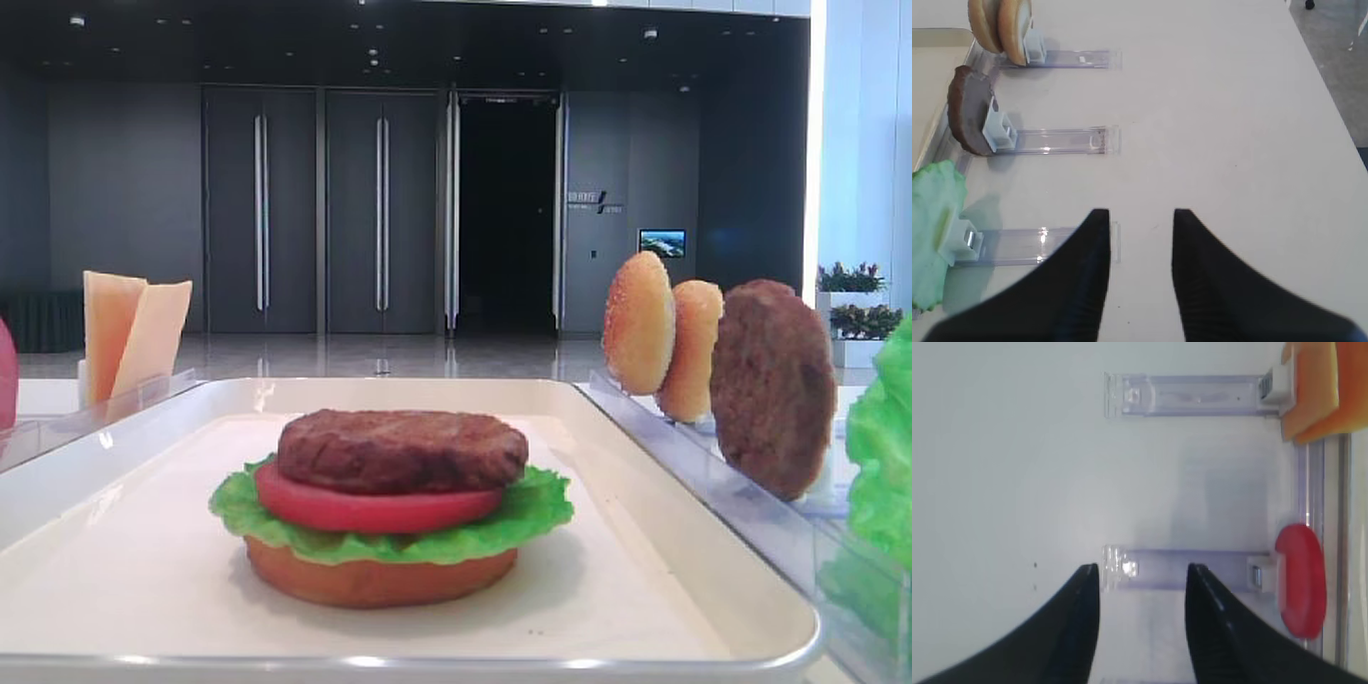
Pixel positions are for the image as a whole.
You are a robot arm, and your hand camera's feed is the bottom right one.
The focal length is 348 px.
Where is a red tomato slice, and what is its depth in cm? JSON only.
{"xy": [1300, 580], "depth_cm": 24.5}
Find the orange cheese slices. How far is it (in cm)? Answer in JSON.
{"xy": [1314, 388], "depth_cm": 23.8}
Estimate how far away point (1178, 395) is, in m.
0.32
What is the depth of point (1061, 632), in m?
0.08
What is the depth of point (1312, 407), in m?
0.24
